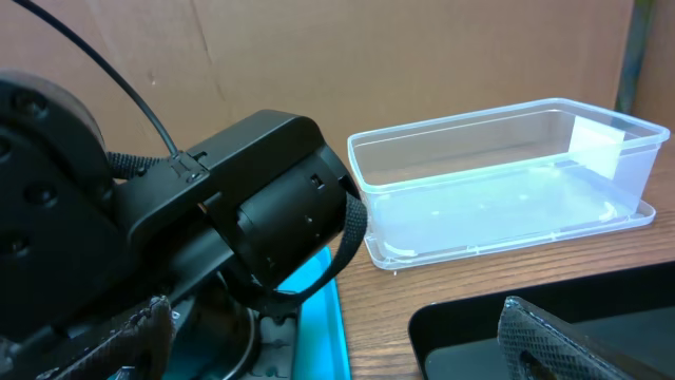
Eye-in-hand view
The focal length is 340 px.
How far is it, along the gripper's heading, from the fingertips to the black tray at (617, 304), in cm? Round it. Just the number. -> 14
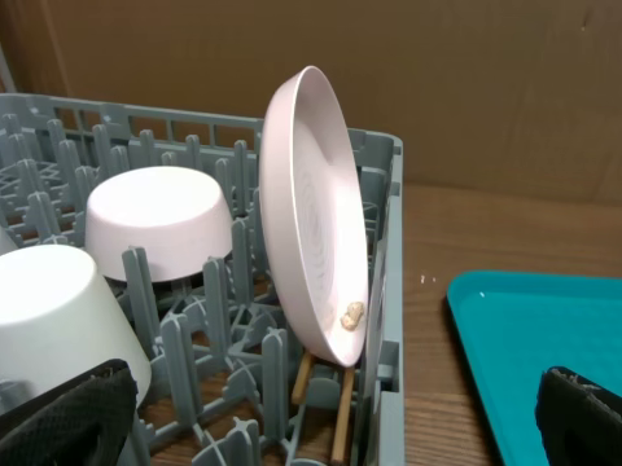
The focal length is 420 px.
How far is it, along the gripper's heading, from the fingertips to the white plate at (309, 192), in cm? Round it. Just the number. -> 21
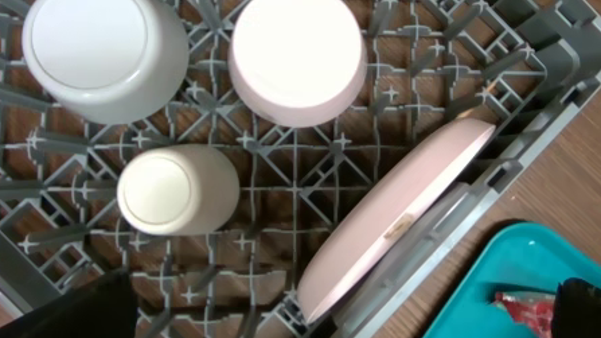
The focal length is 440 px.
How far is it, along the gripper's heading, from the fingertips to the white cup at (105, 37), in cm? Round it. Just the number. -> 24
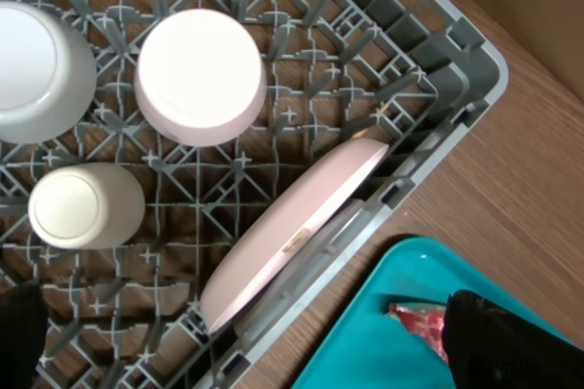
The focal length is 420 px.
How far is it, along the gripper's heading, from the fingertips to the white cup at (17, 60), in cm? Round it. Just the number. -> 24
